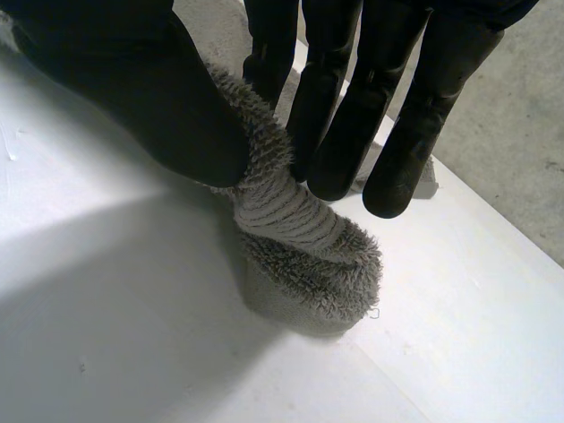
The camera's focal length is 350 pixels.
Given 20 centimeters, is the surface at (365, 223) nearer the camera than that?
Nope.

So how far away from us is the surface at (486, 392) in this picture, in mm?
Roughly 211 millimeters.

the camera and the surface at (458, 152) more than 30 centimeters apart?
Yep.

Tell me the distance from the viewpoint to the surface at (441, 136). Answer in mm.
Roughly 624 millimeters.

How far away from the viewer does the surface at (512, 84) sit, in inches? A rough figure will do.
Roughly 22 inches.

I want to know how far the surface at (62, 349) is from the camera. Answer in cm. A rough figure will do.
Roughly 10 centimeters.

